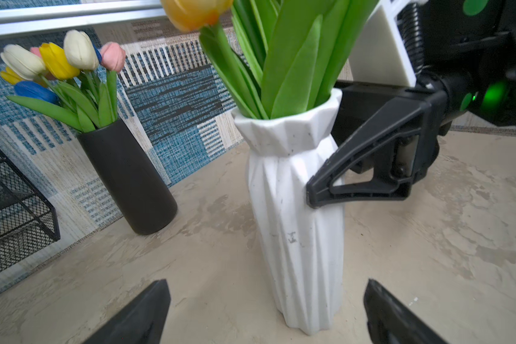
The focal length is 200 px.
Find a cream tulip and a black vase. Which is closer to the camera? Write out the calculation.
Cream tulip: pixel (79, 48), depth ~ 27.2 cm
Black vase: pixel (129, 175), depth ~ 37.1 cm
Depths: 27.2 < 37.1
Closer to the camera: cream tulip
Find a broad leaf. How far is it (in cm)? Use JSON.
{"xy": [290, 103], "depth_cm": 12.4}
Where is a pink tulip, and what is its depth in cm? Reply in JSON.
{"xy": [113, 53], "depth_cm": 33.5}
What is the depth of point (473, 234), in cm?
28.9
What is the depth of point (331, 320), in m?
0.23
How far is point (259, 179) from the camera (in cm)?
15.7
